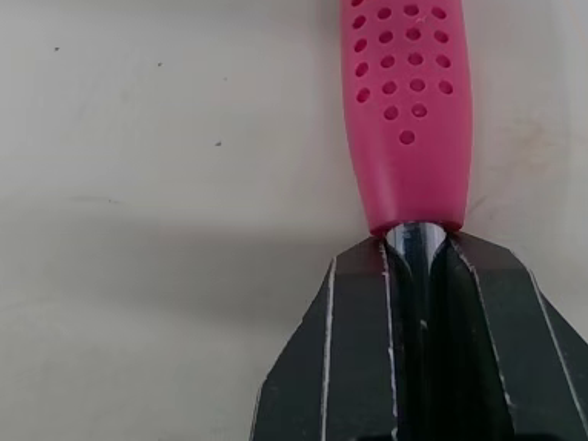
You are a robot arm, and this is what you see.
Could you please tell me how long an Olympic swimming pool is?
An Olympic swimming pool is 50 metres long.

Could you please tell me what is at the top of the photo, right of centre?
A pink handle with dimples

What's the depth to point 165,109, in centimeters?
Looks like 12 centimetres.

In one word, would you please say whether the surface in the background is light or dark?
Light

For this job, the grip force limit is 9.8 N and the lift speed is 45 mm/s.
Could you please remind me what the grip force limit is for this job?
9.8 N

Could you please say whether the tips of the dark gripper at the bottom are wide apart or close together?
Close together

